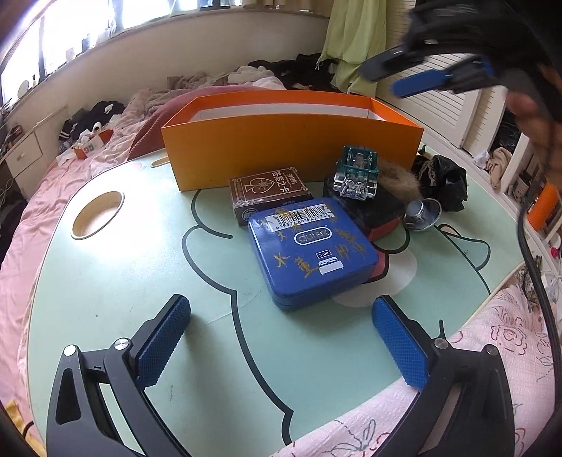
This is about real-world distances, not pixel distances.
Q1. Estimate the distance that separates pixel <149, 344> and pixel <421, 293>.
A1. 15.5 centimetres

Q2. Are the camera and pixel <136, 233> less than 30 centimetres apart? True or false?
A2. true

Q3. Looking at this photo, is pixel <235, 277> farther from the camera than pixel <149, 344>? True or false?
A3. true

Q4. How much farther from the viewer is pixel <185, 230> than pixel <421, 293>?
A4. 3.8 centimetres

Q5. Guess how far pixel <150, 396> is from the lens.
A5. 7.4 centimetres

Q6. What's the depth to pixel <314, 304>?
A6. 11.7 centimetres

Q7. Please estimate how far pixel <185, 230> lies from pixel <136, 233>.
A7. 4.9 centimetres

